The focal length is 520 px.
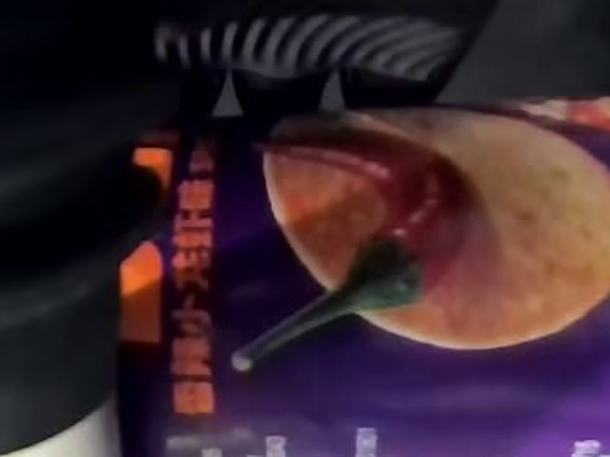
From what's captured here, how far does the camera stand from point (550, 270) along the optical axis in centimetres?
7.9

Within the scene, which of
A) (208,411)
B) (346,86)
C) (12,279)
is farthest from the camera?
(346,86)

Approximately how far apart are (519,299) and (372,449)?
28 mm

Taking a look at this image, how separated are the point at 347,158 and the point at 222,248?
0.02 meters

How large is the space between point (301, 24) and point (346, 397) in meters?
0.05

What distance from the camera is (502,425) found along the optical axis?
0.07m

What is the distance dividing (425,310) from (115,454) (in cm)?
4.7

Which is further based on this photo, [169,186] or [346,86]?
[346,86]

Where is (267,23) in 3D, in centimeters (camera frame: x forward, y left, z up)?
(7.3, 0.5, 2.6)

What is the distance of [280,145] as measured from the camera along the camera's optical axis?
8.2 centimetres

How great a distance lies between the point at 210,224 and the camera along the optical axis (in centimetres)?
7.3

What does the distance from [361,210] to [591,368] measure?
0.04 meters

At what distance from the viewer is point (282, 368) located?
0.07m

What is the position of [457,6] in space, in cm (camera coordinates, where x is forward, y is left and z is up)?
(7.9, -1.9, 2.8)

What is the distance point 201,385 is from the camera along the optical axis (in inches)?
2.68

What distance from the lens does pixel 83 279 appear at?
5.0 cm

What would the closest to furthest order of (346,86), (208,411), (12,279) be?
(12,279) → (208,411) → (346,86)

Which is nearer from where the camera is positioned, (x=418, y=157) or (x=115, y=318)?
(x=115, y=318)

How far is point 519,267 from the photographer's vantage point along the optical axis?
0.08m

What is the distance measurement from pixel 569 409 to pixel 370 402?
0.03 metres

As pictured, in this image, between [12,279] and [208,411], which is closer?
[12,279]

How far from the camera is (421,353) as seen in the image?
74 mm

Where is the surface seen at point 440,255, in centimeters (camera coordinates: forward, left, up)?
(7.7, -1.8, -0.4)
